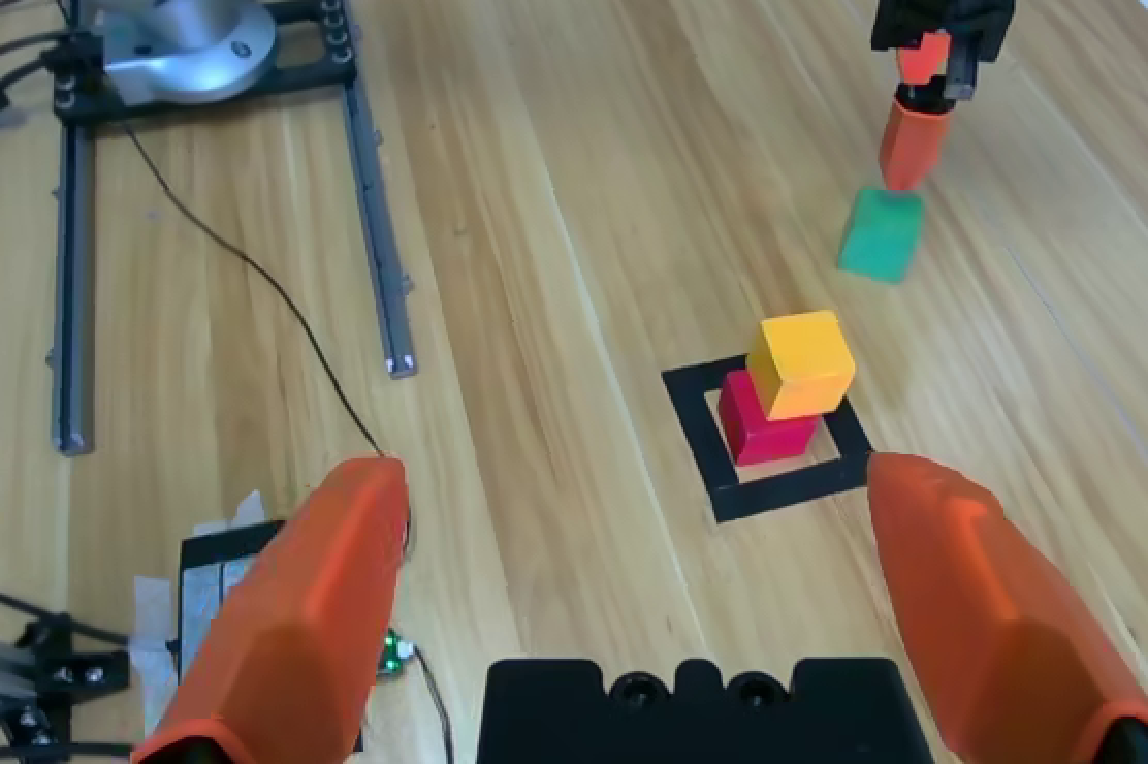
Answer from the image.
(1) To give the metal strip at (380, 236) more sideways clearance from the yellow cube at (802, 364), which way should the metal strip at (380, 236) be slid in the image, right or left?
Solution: left
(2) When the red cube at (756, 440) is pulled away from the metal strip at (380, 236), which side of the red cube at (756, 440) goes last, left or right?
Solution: left
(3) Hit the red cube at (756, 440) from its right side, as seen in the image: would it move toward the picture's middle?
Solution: yes
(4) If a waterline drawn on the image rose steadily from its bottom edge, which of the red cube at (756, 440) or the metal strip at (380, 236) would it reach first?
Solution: the red cube
